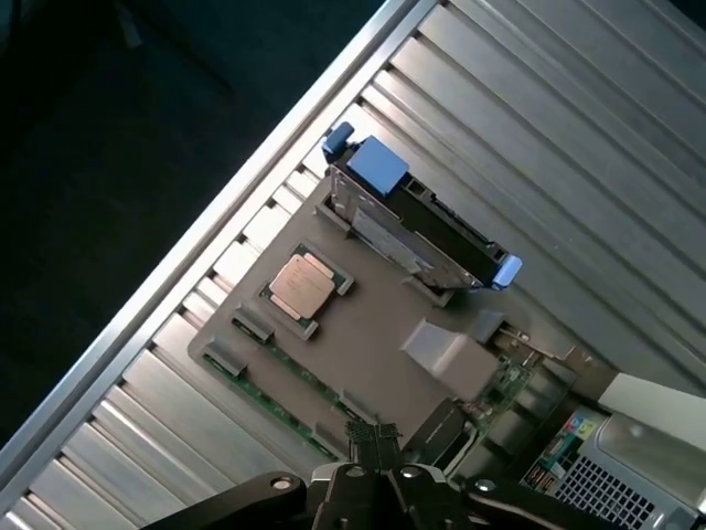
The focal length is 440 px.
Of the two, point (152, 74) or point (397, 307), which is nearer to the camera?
point (397, 307)

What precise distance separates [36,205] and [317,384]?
1.218 metres

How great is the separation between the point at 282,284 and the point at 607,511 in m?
0.272

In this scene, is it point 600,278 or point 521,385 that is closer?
point 521,385

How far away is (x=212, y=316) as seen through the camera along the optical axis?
14.44 inches

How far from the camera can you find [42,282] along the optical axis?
1177 mm

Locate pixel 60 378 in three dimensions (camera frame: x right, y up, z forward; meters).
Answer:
(-0.787, -0.291, 1.158)

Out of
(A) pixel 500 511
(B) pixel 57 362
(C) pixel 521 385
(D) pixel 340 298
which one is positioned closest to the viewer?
(A) pixel 500 511

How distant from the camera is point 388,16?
38.7 cm

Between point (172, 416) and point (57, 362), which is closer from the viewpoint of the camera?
point (172, 416)

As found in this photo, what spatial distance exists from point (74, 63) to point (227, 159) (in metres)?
0.524

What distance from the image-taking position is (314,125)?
383mm

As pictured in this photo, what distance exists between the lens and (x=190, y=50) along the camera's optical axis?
47.76 inches

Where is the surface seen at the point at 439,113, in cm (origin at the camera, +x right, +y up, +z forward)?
(7.8, 14.0, 38.7)

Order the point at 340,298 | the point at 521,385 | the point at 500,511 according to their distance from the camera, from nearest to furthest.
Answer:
the point at 500,511, the point at 521,385, the point at 340,298

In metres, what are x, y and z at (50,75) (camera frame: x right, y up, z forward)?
(-0.856, 0.551, 1.217)

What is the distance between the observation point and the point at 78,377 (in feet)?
1.202

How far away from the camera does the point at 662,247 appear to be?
0.388 m

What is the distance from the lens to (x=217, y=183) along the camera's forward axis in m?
1.202

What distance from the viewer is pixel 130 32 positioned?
1.221 metres

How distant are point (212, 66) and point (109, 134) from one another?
0.345 metres

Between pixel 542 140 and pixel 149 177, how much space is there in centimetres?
110.4

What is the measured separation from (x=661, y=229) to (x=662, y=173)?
0.050 m
